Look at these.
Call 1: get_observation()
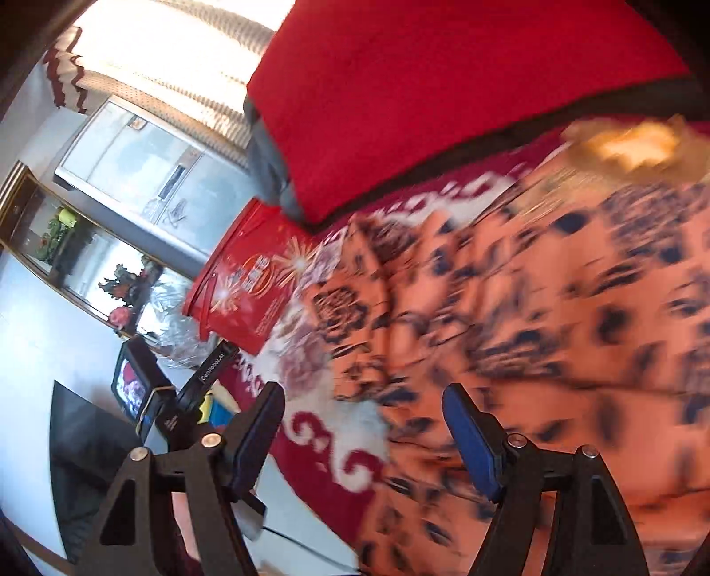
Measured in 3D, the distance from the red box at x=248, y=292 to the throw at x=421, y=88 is 50.0 cm.
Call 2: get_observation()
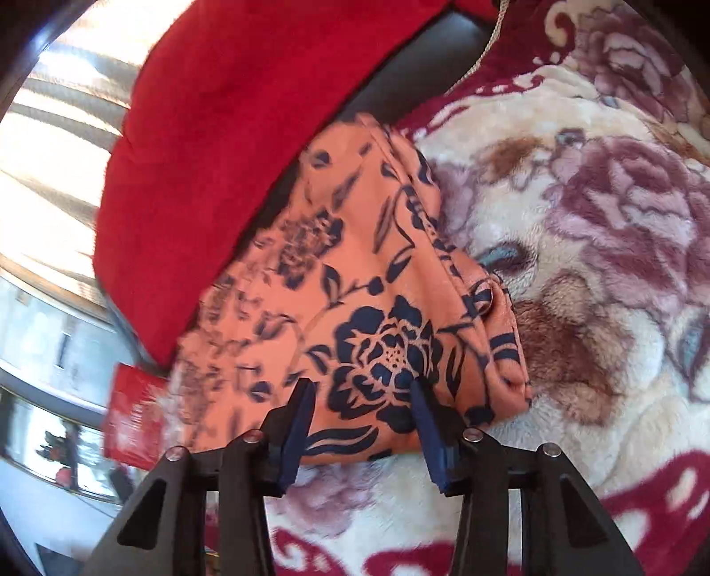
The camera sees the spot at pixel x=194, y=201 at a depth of 43.5 cm.
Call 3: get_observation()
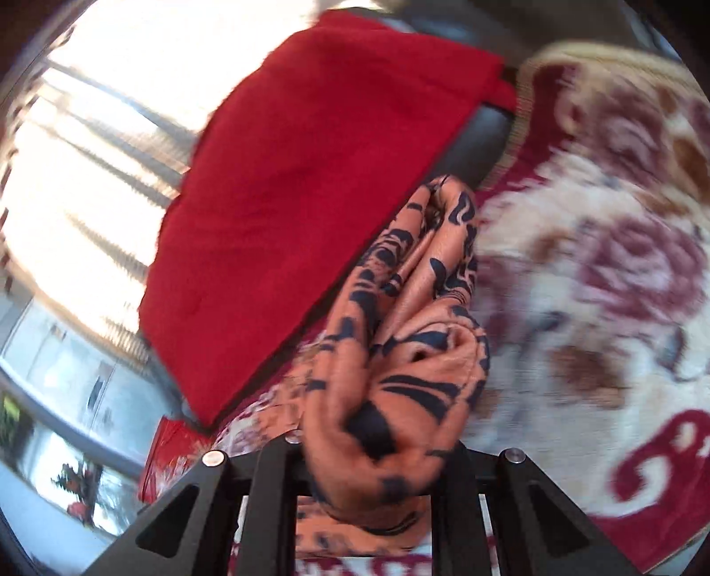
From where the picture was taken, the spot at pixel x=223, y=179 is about 50.2 cm away.
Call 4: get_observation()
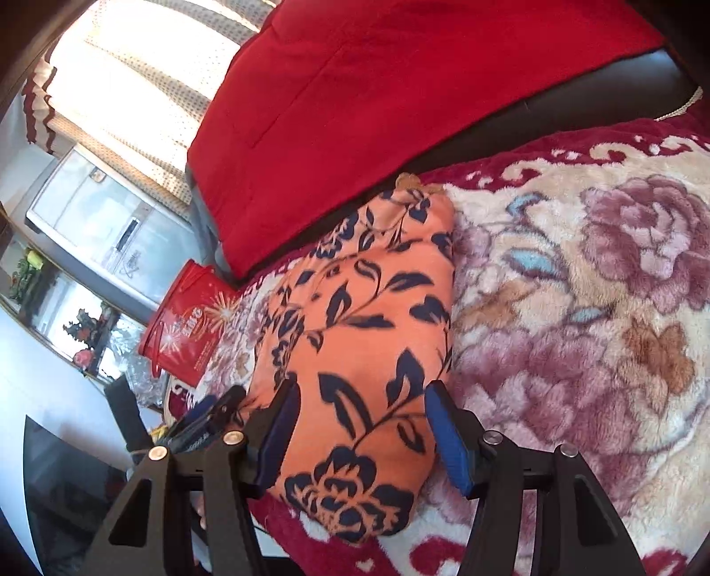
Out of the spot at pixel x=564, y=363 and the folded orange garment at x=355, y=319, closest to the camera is the spot at pixel x=564, y=363.
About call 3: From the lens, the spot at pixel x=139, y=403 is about 103.3 cm away.
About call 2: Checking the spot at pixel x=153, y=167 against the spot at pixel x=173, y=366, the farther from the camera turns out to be the spot at pixel x=173, y=366.
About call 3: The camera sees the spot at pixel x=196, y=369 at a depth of 71.3 cm.
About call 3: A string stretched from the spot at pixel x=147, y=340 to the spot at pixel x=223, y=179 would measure 73.7 cm.
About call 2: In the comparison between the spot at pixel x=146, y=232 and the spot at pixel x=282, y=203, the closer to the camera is the spot at pixel x=282, y=203.
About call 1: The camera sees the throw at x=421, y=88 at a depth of 29.3 cm.
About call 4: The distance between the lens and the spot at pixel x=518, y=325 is 15.1 cm.
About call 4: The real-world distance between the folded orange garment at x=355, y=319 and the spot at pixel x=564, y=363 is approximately 13.4 cm.
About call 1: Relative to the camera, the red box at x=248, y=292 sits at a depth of 54.1 cm.
